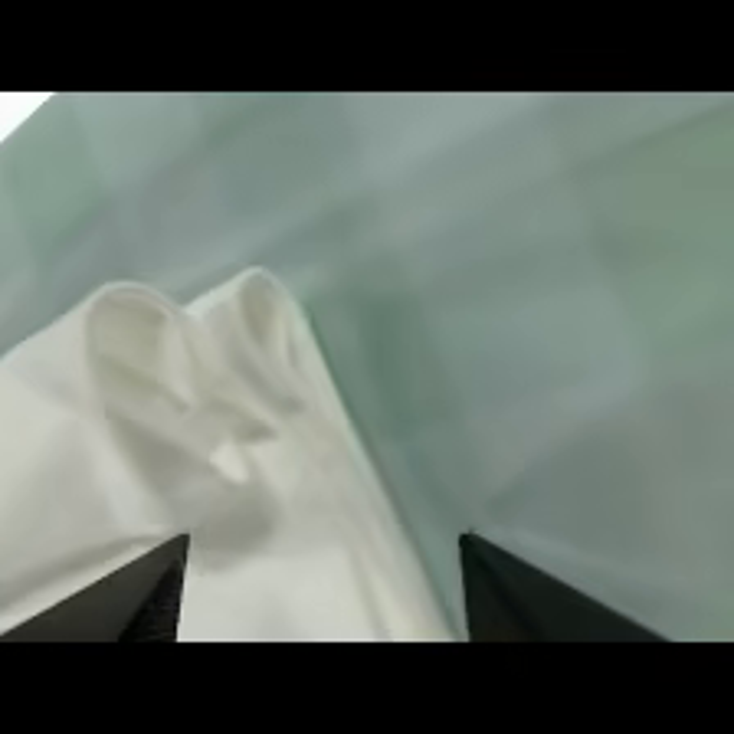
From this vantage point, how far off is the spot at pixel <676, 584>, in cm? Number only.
14.7
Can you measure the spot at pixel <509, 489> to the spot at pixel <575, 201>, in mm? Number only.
61
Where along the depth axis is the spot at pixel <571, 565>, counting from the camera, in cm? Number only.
15.9
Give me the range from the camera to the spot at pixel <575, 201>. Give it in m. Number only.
0.142
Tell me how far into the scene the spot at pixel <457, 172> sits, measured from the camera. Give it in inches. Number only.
6.0
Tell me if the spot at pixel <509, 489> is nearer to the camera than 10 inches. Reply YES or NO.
YES.
